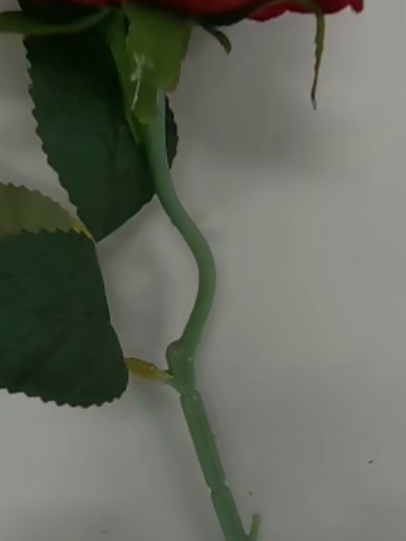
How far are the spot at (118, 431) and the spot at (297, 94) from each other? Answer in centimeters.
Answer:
around 10.3 centimeters
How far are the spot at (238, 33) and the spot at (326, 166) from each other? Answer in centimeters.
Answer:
around 4.1 centimeters
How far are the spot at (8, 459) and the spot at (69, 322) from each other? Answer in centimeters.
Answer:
around 6.5 centimeters
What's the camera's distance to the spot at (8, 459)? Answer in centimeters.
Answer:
around 15.7 centimeters
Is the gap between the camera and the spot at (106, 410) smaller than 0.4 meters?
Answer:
yes
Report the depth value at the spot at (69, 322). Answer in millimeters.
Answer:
around 112 millimeters
